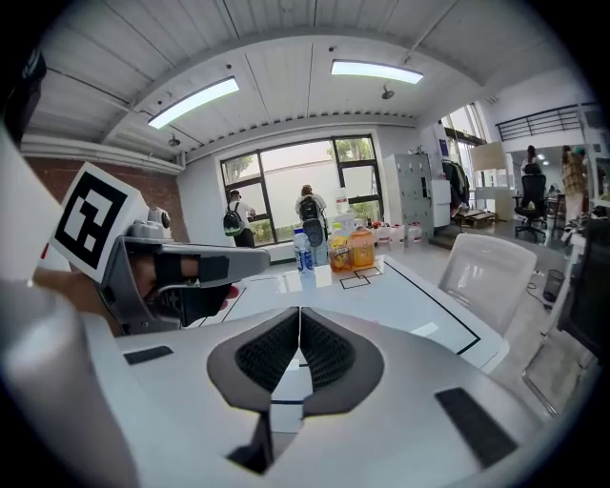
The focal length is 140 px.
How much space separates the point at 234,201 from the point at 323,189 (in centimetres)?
184.9

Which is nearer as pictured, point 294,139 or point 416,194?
point 416,194

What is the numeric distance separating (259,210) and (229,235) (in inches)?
40.39

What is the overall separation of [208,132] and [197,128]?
0.27 m

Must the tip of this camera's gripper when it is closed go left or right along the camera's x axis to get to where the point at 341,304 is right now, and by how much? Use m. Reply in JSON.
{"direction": "right", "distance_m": 0.124}

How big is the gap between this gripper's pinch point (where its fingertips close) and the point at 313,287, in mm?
432

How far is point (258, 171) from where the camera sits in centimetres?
292.0

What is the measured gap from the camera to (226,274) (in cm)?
11.0

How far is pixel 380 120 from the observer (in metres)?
2.36

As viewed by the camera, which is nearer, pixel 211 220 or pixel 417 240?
pixel 417 240

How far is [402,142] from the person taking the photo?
255.7 cm

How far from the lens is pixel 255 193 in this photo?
3.02 meters

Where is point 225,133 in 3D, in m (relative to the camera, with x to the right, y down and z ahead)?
(-1.531, -2.103, 2.303)

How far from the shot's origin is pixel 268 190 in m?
3.02

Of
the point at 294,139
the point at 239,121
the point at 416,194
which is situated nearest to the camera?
the point at 239,121

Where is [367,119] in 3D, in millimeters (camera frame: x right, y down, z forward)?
(1375, -2512, 2360)

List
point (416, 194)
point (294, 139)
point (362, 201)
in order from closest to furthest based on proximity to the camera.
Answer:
point (416, 194) < point (294, 139) < point (362, 201)

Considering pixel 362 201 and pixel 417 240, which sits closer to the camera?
pixel 417 240

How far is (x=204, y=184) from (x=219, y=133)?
112.7cm

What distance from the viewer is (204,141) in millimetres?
2304

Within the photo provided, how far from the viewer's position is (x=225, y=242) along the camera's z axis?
2.99 m

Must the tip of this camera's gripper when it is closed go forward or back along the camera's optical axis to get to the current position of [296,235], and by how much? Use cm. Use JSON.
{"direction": "forward", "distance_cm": 48.7}

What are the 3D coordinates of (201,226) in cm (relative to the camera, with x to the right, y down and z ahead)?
(-229.5, -28.7, 290.2)

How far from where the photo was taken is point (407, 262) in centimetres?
202.5

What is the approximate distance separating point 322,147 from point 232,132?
193.6cm

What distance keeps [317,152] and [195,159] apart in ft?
8.96

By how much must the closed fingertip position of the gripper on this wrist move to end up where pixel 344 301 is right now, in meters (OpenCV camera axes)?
(0.136, 0.137, 0.300)
